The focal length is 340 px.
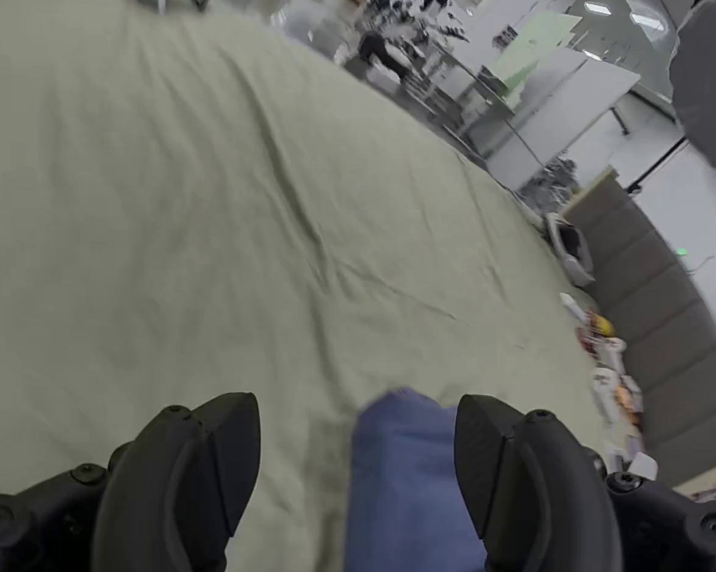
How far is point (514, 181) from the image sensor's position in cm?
286.3

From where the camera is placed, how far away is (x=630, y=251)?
3.079 feet

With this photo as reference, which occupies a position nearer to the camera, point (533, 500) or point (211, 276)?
point (533, 500)

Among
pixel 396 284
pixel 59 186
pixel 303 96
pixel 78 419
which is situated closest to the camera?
pixel 78 419

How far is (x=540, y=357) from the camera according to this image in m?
0.526

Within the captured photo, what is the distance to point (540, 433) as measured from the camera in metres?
0.075

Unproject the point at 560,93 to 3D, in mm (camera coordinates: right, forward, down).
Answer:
(2057, 2708, -1891)

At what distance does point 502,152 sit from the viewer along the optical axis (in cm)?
328.4

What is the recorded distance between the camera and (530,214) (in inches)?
43.66

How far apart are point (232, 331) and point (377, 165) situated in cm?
40.4

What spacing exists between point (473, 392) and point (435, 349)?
0.220ft

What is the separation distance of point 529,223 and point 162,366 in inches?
44.95

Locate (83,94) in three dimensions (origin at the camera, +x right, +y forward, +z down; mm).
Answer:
(-276, 234, -181)

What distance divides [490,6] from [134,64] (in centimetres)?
622.2

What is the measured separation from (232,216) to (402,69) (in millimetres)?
3964

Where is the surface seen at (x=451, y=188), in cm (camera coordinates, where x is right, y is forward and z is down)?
(20.9, 72.4, -21.5)

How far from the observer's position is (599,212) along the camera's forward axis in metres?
1.092

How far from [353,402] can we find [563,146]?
304.8cm

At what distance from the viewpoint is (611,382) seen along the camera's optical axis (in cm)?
61.8

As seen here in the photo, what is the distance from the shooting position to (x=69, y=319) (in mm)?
153

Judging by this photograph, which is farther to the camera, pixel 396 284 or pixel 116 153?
pixel 396 284

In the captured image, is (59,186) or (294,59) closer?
(59,186)

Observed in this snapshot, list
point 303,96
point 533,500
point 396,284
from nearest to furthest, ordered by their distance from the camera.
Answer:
point 533,500
point 396,284
point 303,96
